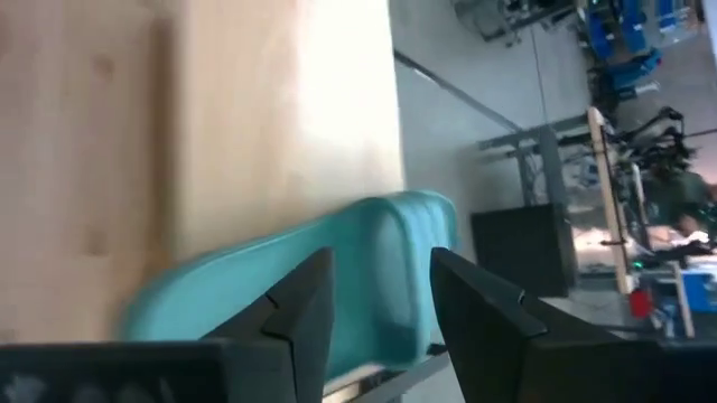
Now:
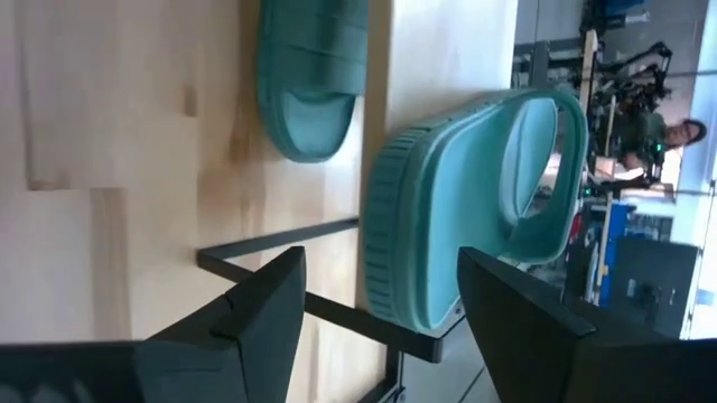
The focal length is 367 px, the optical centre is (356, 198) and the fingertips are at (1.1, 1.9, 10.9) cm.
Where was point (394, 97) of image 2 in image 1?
[199, 223]
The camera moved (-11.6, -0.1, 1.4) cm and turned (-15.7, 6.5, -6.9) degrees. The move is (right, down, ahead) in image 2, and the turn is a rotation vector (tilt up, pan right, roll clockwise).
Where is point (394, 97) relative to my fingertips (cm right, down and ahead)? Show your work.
Match in image 1: (199, 223)
Lens distortion: small
Without the rotation = (199, 223) rotated by (15.7, -6.5, 6.9) degrees = (146, 96)
Parallax in x = 146 - 394 = -248 px
Pixels from centre = 146 - 356 = -210 px
Depth = (focal length · move right - pixels from centre · move ahead) / parallax = (367 · (-11.6) - (-210) · 1.4) / (-248) = (-4257.2 - (-294)) / (-248) = -3963.2 / (-248) = 16.0 cm
Right of the camera = (x - centre x) · depth / focal length = (394 - 356) · 16.0 / 367 = 1.7 cm
Down from the camera = (y - centre y) · depth / focal length = (97 - 198) · 16.0 / 367 = -4.4 cm
From the fingertips = (right, down, depth) - fingertips = (1.7, -4.4, 16.0) - (1.1, 1.9, 10.9) = (0.6, -6.3, 5.1) cm
Between the fingers? no
